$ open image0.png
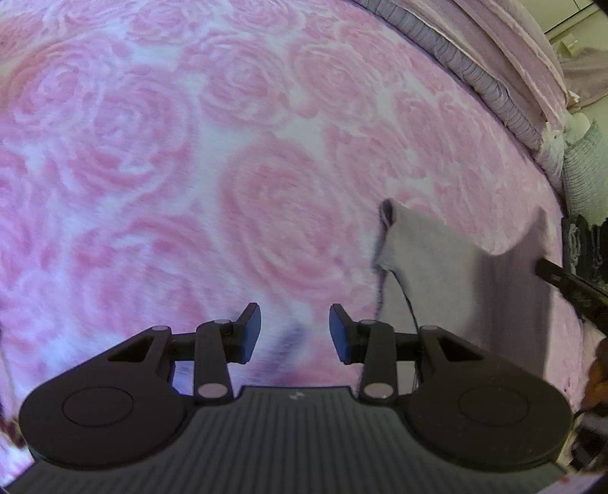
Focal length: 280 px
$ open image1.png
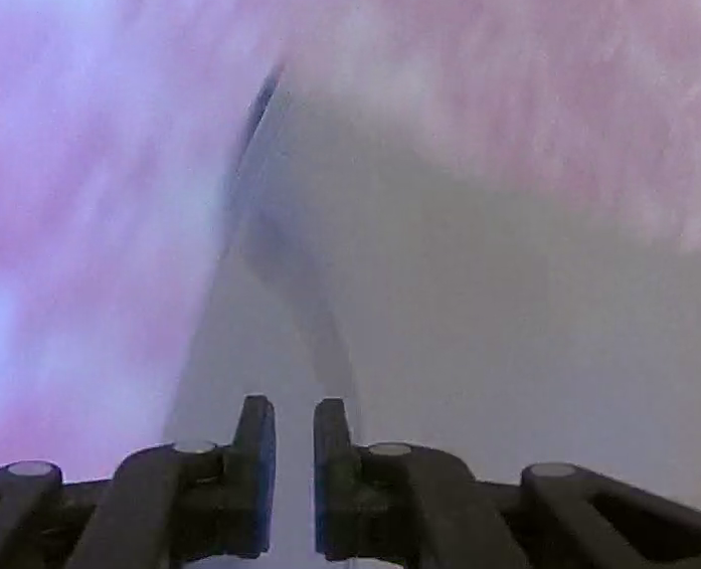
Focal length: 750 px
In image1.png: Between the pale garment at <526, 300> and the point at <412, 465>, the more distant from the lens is the pale garment at <526, 300>.
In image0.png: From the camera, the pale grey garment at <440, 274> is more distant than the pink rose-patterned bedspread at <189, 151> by 78 millimetres.
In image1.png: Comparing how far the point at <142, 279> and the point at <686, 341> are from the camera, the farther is the point at <686, 341>.
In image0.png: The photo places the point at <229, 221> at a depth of 187 millimetres.
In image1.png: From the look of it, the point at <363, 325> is 259 millimetres from the camera.
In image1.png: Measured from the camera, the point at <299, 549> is 201 millimetres away.
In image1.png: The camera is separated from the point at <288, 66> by 307 millimetres.
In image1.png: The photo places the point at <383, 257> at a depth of 279 millimetres.
